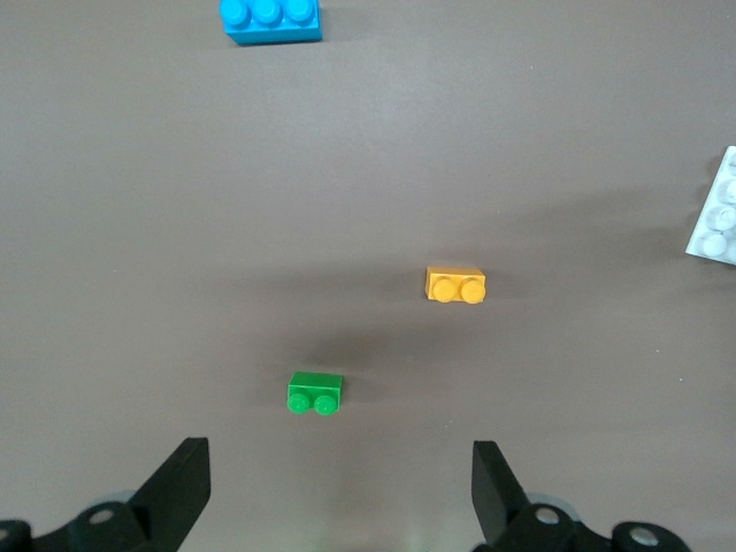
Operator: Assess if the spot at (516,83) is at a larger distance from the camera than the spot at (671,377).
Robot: no
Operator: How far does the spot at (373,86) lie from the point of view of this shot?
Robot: 48.5 cm
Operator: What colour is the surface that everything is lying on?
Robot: The surface is a plain brownish grey.
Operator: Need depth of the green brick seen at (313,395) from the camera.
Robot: 53.1 cm
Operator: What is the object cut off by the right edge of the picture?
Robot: It's a pale toy building brick with round studs.
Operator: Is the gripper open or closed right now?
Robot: The gripper is open, with a wide gap between its two black fingers.
